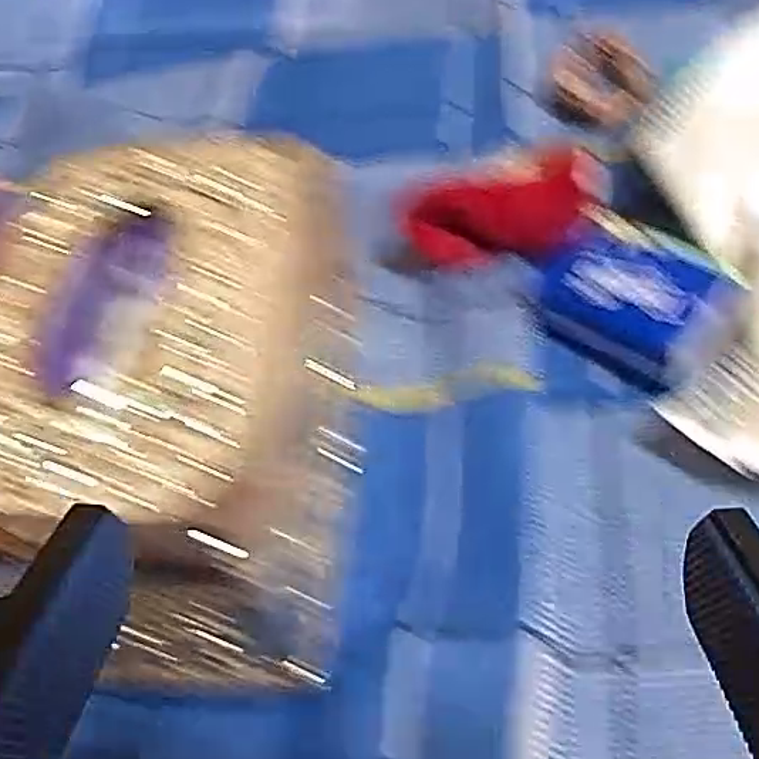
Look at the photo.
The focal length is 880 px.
**Nudging the red plush toy so it sits further from the image's vertical centre line means moving it which way, right or left?**
Right

**Going by the picture, should the red plush toy be shifted left or right to make it less off-centre?**
Left

